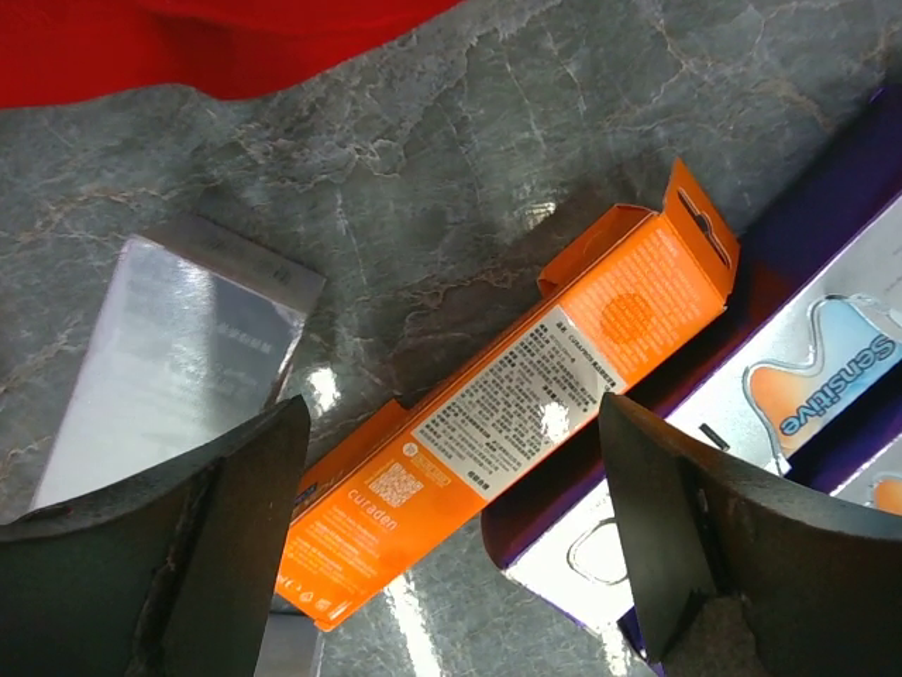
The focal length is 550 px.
Operator: does the tool need to go right to center on the orange toothpaste box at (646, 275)
Yes or no?
Robot: Yes.
Operator: lateral delta fingertips to the red cloth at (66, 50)
Robot: Left: 0.078 m.
Operator: Distance the end effector must still advance to draw level with the red cloth?
Robot: 0.036 m.
